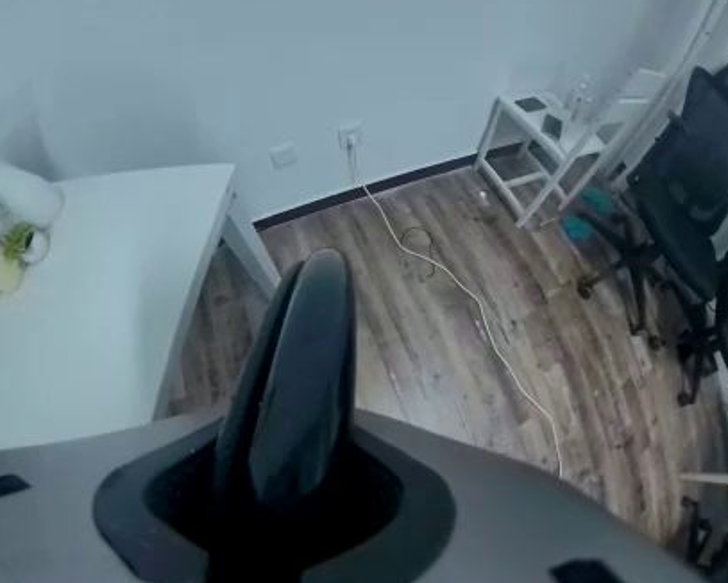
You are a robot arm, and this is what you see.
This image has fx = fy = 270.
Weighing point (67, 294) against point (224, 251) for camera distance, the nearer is point (67, 294).
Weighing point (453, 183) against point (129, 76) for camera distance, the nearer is point (129, 76).
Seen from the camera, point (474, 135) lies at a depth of 1.23 meters.
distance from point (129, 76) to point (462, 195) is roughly 1.46 meters
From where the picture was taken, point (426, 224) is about 1.29 meters away.
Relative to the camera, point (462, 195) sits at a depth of 1.37 meters.
